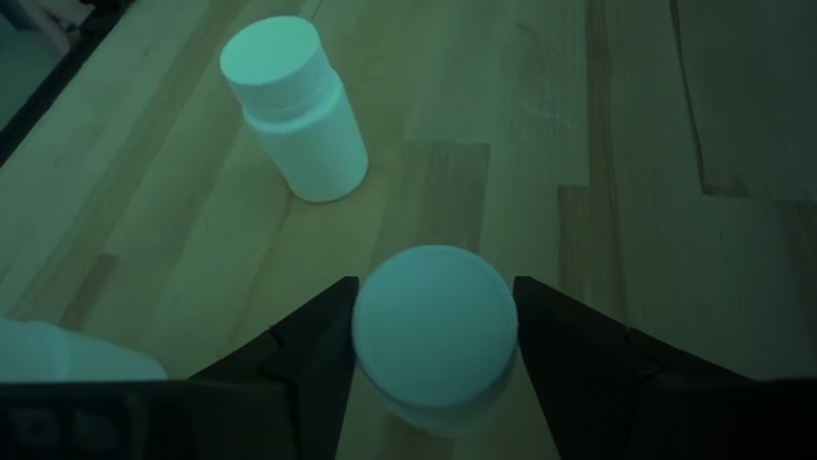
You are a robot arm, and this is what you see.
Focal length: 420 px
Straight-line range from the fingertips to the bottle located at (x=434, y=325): 0.9 in.
